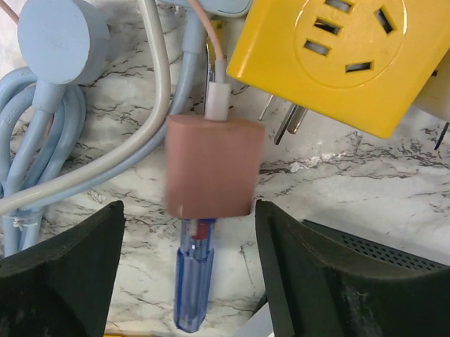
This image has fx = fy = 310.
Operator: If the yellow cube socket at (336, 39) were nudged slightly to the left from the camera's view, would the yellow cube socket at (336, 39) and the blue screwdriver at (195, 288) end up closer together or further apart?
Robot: Closer together.
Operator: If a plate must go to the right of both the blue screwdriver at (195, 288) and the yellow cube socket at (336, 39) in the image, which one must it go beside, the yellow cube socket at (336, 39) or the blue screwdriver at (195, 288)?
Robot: The yellow cube socket.
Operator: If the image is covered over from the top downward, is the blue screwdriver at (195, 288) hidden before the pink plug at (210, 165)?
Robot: No.
